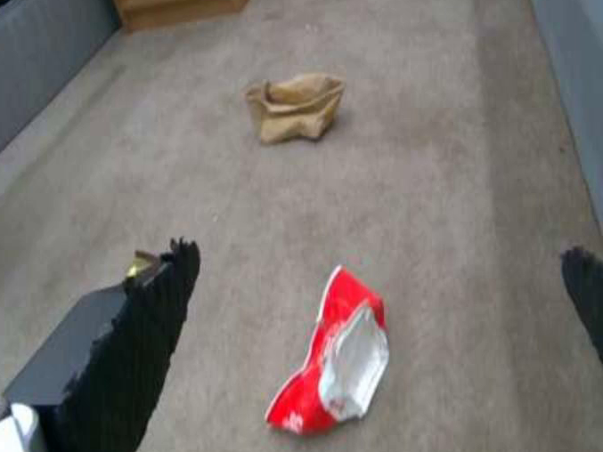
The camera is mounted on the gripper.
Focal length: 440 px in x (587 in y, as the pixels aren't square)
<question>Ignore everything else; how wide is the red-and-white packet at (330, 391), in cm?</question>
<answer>8.4</answer>
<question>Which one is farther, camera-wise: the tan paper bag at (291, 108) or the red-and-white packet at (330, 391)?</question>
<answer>tan paper bag</answer>
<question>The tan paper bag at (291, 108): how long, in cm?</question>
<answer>17.3</answer>
